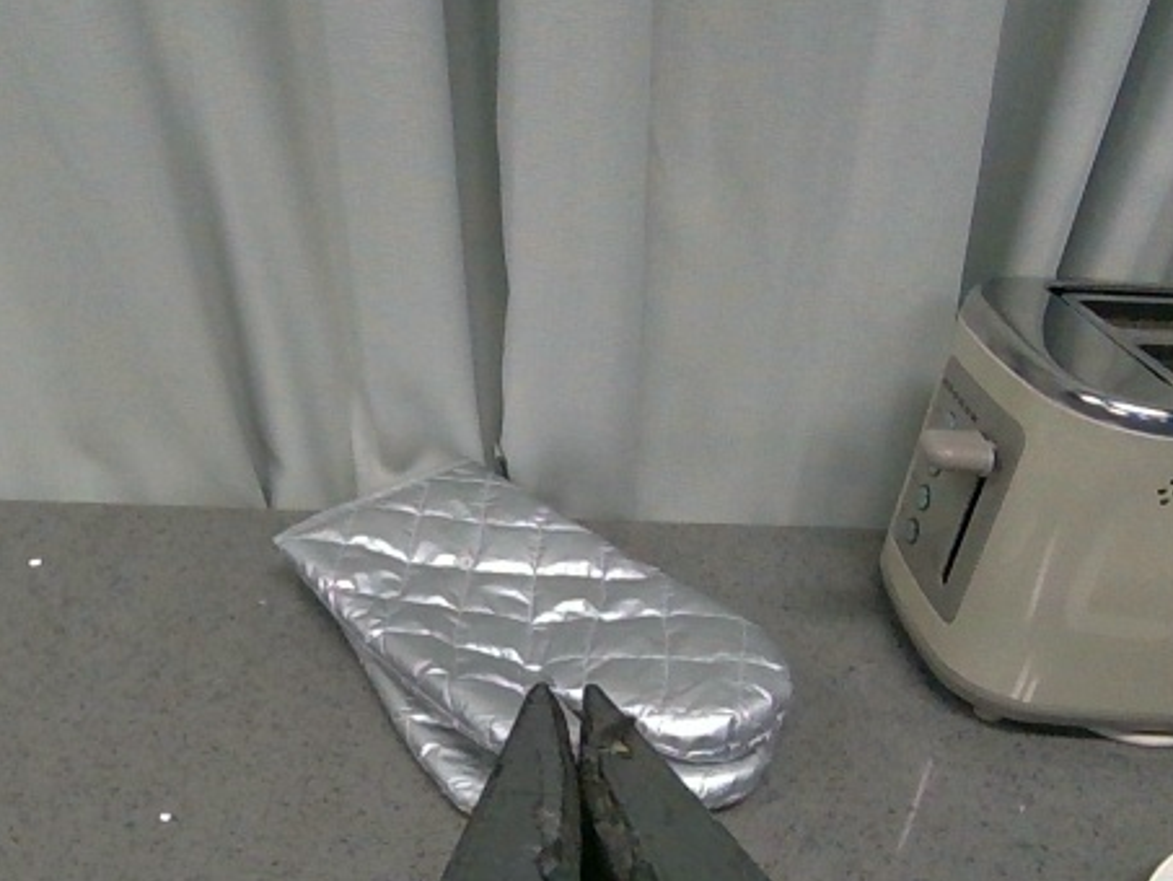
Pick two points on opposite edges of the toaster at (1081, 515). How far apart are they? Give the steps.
Real span ≈ 22.9 cm
Edge pixels: (1081, 283), (1081, 726)
Span in the image = 726 - 283 = 443 px
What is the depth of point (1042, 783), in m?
0.491
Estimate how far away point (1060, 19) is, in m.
0.515
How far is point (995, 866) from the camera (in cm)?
44.8
